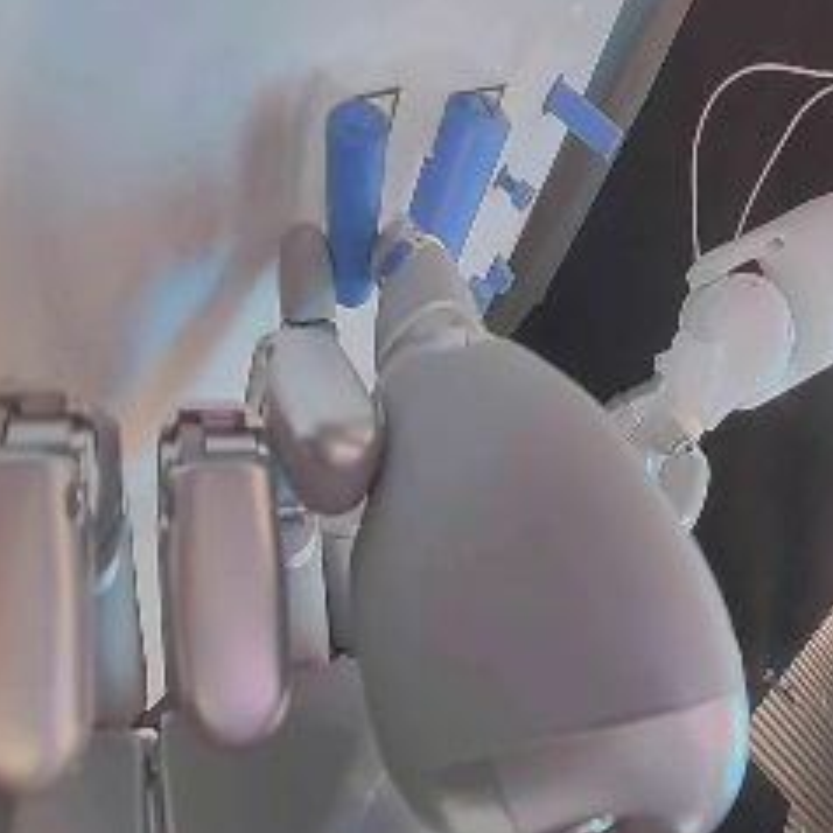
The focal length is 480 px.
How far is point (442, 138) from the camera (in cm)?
14.2
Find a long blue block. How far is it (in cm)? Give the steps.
Position in the image: (456, 166)
Opposite edges: (429, 157), (492, 180)
Size in pixels = sqrt((492 - 429)^2 + (180 - 157)^2) = 67 px
Real size: about 2.2 cm
Distance from the camera = focal length * real size / size in pixels = 480 * 2.2 / 67 = 15.8 cm
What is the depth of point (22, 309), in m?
0.076
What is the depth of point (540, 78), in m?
0.223
